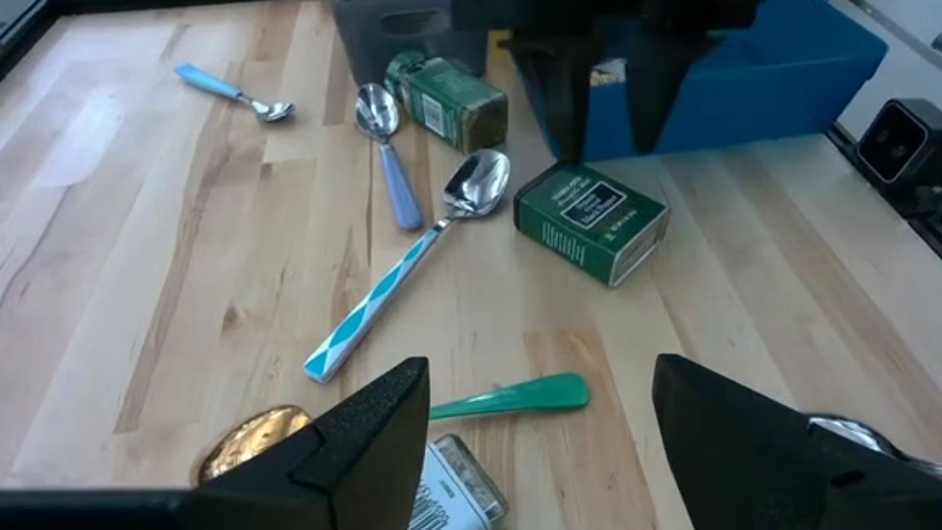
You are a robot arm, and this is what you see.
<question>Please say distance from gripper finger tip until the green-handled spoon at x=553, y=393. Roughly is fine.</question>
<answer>7 in, roughly.</answer>
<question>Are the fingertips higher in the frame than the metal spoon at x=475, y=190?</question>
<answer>No.</answer>
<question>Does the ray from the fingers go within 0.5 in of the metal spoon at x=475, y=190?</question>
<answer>no</answer>
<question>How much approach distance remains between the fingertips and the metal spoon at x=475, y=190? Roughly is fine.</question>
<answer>About 11 in along the axis.</answer>
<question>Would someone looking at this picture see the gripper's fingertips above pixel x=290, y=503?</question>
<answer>Yes.</answer>
